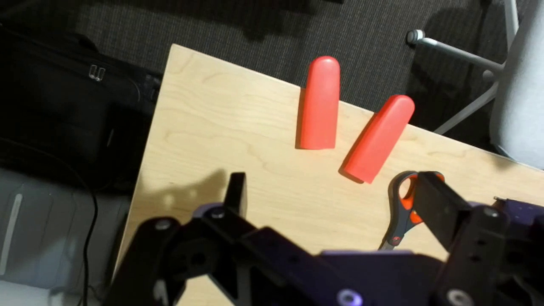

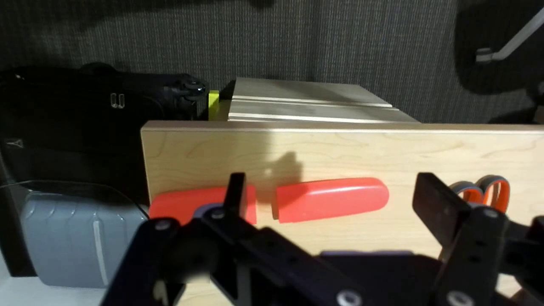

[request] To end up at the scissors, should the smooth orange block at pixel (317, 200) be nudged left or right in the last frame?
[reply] right
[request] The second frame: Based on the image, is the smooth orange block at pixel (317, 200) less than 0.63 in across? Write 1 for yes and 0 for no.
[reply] 0
